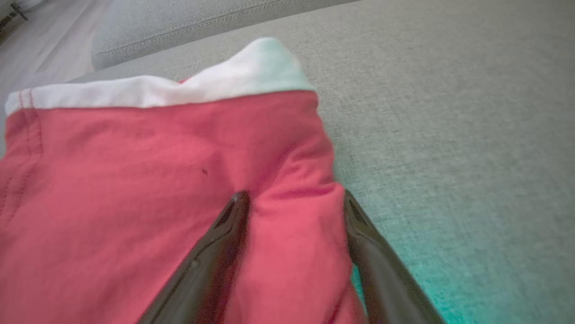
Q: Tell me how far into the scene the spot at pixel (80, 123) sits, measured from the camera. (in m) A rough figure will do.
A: 0.11 meters
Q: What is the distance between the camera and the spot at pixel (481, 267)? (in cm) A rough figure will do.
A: 8 centimeters
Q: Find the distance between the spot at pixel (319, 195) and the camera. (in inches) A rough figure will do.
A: 4 inches
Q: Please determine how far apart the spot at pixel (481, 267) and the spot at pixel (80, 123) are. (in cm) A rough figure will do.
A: 19 centimeters
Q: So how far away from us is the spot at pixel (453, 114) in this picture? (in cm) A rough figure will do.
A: 11 centimeters
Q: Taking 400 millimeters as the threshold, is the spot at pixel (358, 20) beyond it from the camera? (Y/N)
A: N
